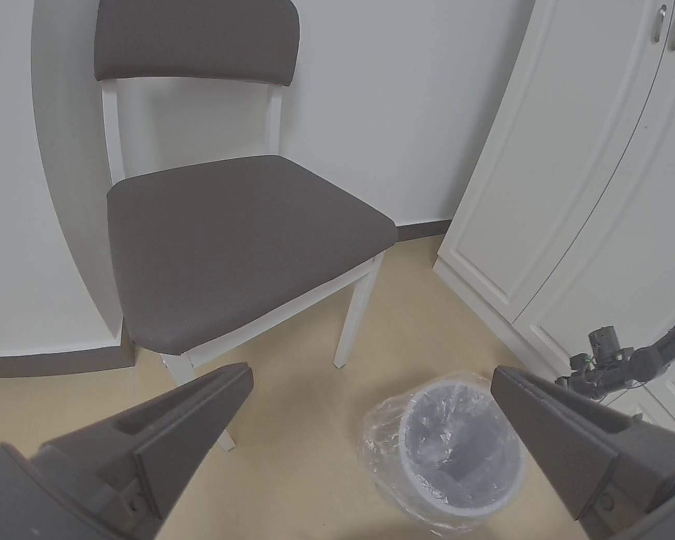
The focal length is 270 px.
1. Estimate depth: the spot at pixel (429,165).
I'd say 974 millimetres.
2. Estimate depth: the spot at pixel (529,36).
I'd say 478 millimetres.
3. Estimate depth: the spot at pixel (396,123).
I'd say 785 millimetres.
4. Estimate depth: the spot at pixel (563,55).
I'd say 419 millimetres.
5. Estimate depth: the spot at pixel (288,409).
I'd say 594 millimetres.
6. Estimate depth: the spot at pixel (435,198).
I'd say 1126 millimetres.
